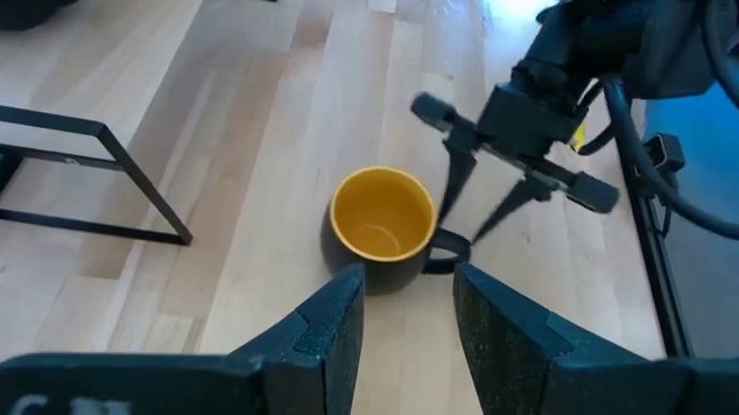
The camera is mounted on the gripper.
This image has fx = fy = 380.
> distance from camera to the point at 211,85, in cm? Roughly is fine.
About 48 centimeters.
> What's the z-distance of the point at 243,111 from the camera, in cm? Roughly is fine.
About 47 centimeters.
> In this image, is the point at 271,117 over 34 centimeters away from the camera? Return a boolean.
True
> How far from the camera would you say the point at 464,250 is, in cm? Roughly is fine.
About 35 centimeters.
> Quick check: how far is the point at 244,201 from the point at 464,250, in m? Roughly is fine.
About 0.24 meters.
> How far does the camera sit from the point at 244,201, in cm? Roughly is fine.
About 41 centimeters.
